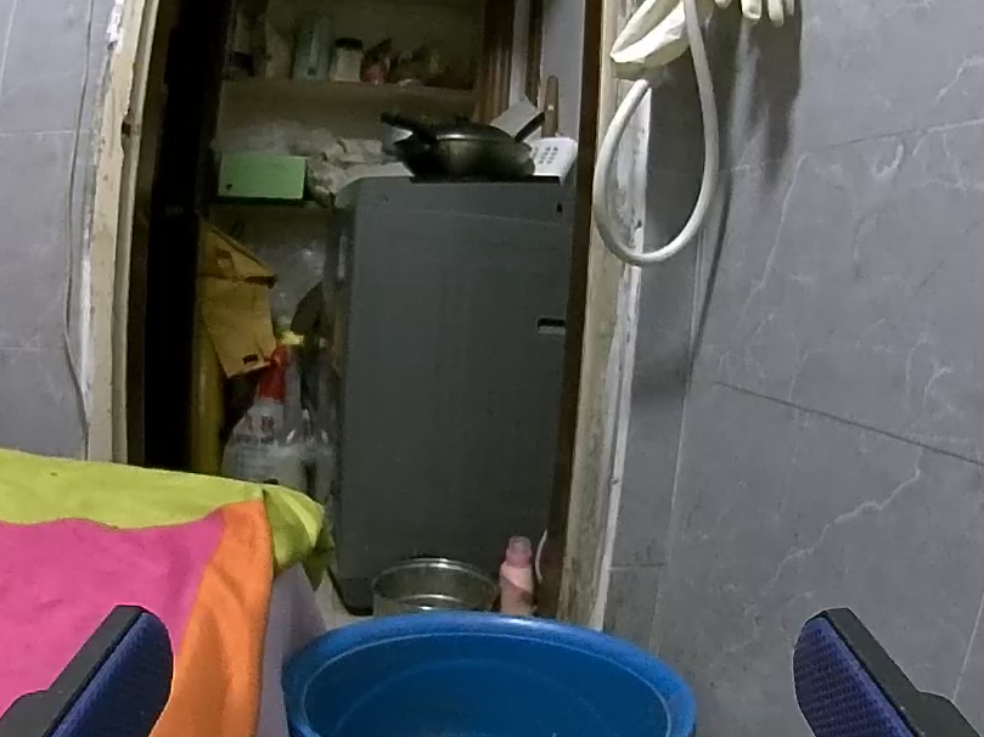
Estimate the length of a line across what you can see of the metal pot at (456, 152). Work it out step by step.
True span ≈ 29.9 cm
Opposite edges: (395, 144), (532, 156)
Span in the image = √((532 − 395)² + (156 − 144)²) = 138 px
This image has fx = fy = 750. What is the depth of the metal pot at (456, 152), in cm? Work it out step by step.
Distance from the camera = focal length × true span / span in the image = 750 × 29.9 / 138 = 162.5 cm
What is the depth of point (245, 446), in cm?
182.4
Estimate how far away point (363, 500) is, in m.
1.377
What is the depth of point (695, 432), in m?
1.032
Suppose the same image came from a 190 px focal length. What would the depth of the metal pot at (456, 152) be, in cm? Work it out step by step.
Distance from the camera = focal length × true span / span in the image = 190 × 29.9 / 138 = 41.2 cm
